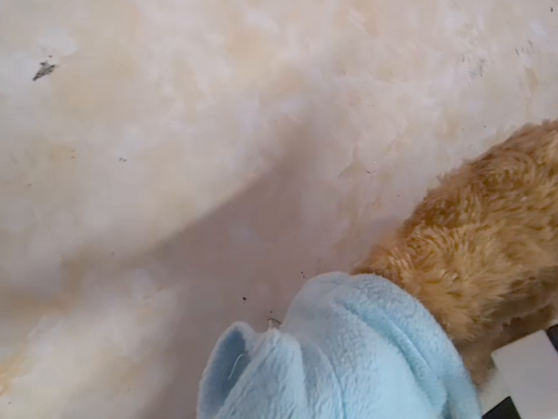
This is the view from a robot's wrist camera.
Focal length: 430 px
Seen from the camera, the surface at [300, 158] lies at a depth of 28.3 centimetres.
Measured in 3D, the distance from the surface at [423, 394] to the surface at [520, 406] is 3.0 centimetres.
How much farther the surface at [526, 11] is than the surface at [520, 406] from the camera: 27.9 centimetres.
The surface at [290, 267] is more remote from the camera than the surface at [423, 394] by 9.6 centimetres.
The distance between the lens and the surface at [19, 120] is 20.8 centimetres.
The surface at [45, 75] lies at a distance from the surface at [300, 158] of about 15.5 centimetres.
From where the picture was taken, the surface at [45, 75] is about 21.9 centimetres away.
